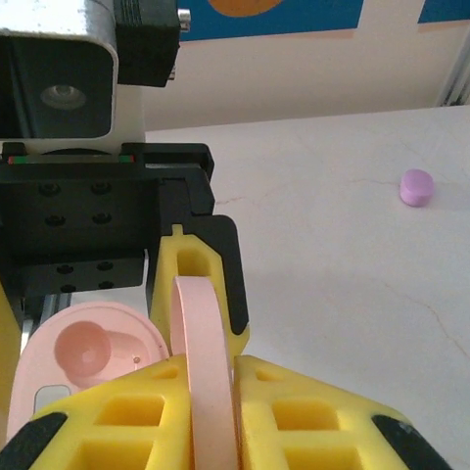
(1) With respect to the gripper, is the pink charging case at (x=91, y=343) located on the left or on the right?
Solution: Hmm, left.
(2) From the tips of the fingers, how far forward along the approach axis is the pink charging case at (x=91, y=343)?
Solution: Approx. 0.4 in.
